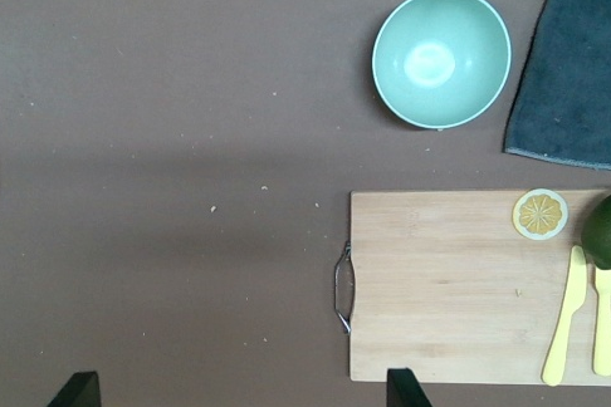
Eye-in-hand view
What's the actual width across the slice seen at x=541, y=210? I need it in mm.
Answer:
59 millimeters or so.
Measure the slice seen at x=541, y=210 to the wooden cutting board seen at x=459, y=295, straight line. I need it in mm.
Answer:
About 131 millimeters apart.
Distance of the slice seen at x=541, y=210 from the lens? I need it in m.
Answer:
Roughly 0.532 meters.
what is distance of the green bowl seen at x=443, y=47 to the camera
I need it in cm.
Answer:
It's 50.9 centimeters away.
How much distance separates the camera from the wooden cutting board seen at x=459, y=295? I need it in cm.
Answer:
About 56.3 centimeters.
